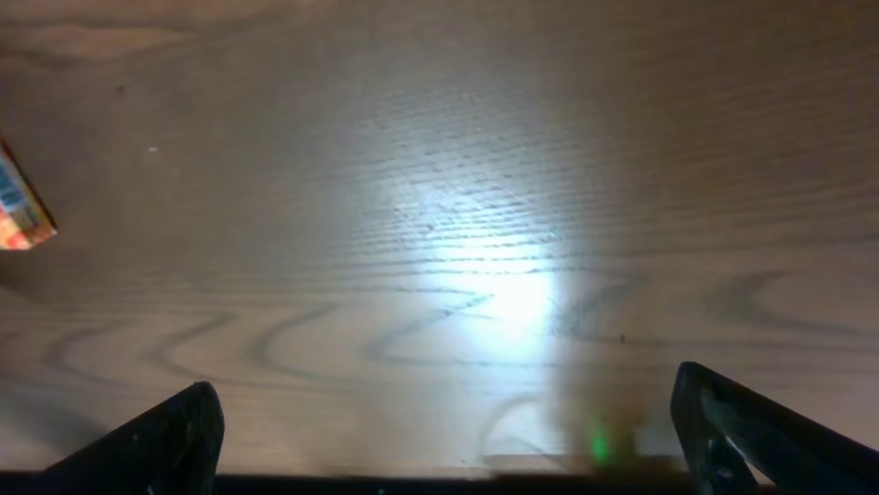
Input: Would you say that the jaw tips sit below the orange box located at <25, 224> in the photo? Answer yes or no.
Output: Yes.
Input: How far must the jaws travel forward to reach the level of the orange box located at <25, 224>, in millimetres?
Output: 195 mm ahead.
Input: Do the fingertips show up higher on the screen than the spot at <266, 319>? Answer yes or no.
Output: No.
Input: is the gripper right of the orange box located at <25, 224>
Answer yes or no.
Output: yes
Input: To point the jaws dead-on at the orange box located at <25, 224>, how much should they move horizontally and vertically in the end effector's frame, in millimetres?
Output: You'd move 271 mm to the left and 37 mm down.
